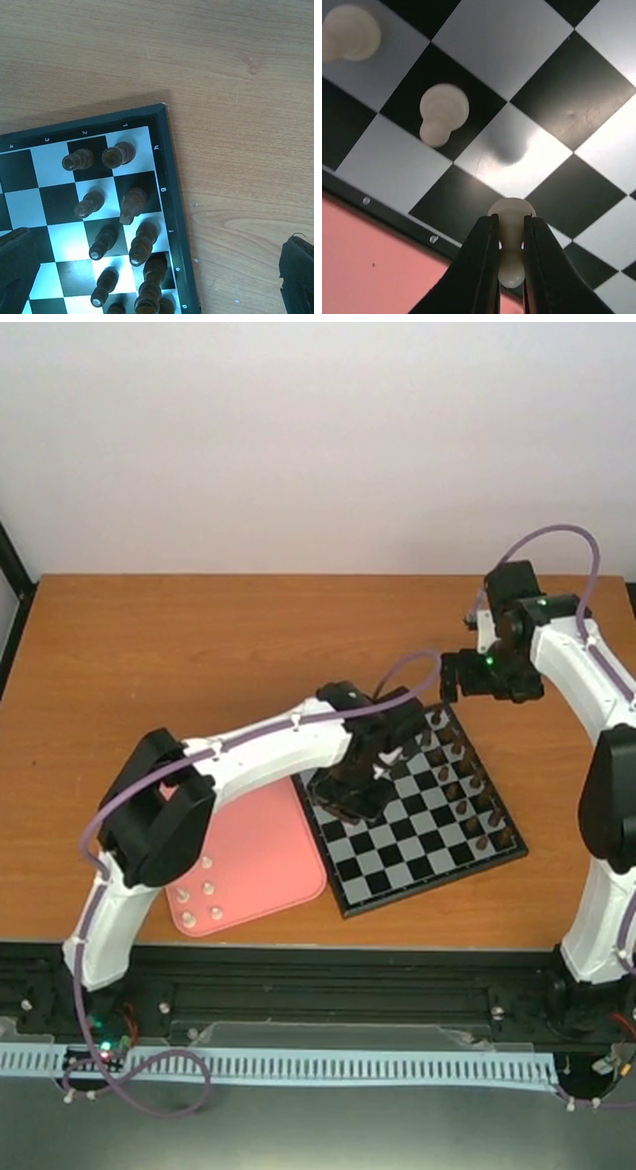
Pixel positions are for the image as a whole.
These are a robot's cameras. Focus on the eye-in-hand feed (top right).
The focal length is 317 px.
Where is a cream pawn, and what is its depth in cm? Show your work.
Position in the image: (511, 211)
Endpoints: (509, 198), (522, 283)
Size in the image = sqrt((522 - 509)**2 + (283 - 198)**2) = 86 px
Real size ~ 2.4 cm
Distance = focal length * real size / size in the image = 317 * 2.4 / 86 = 8.8 cm
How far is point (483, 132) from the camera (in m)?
0.112
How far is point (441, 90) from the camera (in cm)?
10.1
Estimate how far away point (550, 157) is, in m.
0.117
